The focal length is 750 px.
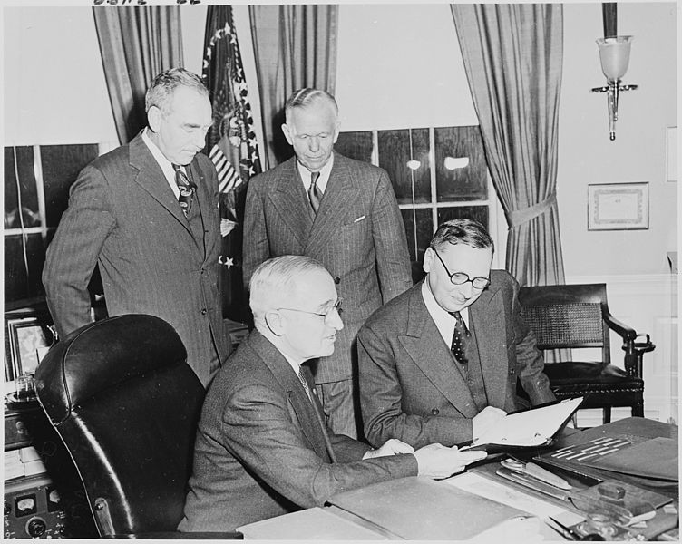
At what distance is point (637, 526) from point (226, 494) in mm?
938

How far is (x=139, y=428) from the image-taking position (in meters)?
1.88

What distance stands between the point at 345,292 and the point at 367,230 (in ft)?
0.91

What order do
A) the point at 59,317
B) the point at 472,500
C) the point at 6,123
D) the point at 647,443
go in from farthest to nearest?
1. the point at 6,123
2. the point at 59,317
3. the point at 647,443
4. the point at 472,500

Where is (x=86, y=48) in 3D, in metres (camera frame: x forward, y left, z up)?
(4.26, 1.44, 1.27)

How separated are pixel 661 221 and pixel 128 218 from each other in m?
3.22

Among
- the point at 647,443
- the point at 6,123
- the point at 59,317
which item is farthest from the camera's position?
the point at 6,123

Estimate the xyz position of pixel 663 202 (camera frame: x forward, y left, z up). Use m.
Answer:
(4.48, -1.93, 0.41)

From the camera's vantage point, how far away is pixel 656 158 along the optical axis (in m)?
4.48

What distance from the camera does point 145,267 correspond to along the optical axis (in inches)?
109

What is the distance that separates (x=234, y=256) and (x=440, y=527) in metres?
3.30

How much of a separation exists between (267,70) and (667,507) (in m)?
3.71

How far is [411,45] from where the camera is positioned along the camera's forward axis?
455 cm

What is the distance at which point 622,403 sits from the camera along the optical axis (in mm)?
3754

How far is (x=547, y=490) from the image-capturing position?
1.64m

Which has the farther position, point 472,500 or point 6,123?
point 6,123

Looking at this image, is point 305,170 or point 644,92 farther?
point 644,92

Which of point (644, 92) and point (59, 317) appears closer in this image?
point (59, 317)

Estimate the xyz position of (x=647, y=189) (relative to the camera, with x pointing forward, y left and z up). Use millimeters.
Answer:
(4484, -1835, 496)

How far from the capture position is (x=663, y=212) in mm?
4469

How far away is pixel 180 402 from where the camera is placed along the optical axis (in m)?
2.07

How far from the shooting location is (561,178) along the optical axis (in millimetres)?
4621

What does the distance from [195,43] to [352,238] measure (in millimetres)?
2121
